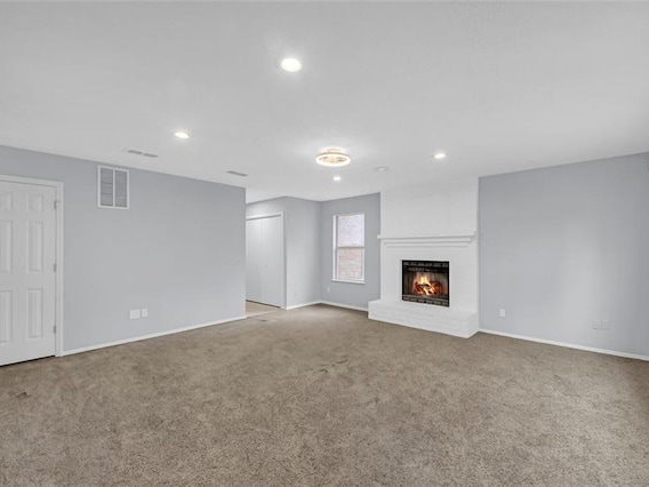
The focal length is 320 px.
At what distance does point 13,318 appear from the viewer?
12.6 feet

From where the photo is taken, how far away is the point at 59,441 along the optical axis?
2307mm

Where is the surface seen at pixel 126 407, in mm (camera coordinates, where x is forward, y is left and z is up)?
(2766, 1629, -1355)

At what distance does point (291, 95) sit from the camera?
243 cm

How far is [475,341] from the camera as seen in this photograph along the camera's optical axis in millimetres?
4461

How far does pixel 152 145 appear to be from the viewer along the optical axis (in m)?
3.73

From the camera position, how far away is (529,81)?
2.15m

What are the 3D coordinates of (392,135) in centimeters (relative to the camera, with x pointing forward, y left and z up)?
(324, -69, 109)

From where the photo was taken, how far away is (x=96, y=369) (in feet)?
11.9

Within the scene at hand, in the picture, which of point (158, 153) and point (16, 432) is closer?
point (16, 432)

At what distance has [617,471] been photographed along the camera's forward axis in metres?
1.84

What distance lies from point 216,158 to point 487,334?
15.1 feet

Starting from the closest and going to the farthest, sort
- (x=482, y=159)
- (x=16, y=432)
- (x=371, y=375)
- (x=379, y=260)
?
1. (x=16, y=432)
2. (x=371, y=375)
3. (x=482, y=159)
4. (x=379, y=260)

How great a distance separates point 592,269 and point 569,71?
305cm

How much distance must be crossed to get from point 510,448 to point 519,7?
256 centimetres

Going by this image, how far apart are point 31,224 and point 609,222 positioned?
6943 mm

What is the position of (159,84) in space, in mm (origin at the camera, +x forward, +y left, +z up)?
(2320, 1143, 1111)

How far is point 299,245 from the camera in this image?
7.25 meters

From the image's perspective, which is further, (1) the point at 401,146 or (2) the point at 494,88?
(1) the point at 401,146

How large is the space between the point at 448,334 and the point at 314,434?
3200mm

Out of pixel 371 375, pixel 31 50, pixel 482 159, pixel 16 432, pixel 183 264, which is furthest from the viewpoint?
pixel 183 264

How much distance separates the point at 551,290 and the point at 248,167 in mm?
4517
